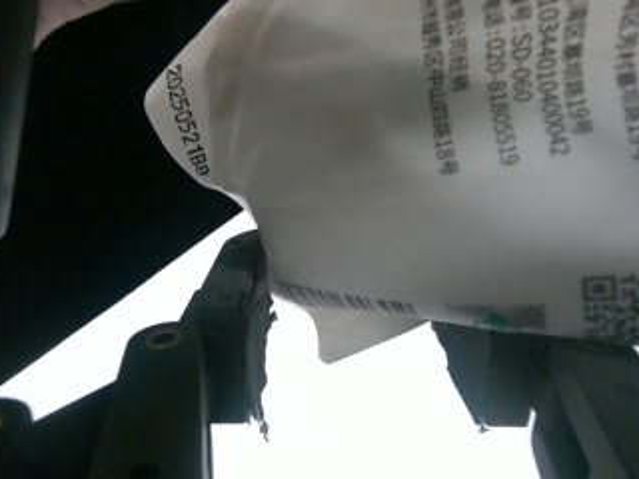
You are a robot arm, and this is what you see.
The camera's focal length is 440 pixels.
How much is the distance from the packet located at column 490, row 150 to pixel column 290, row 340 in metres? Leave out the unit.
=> 0.241
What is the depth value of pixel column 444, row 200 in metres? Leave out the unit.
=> 0.067
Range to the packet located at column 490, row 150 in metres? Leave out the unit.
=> 0.063
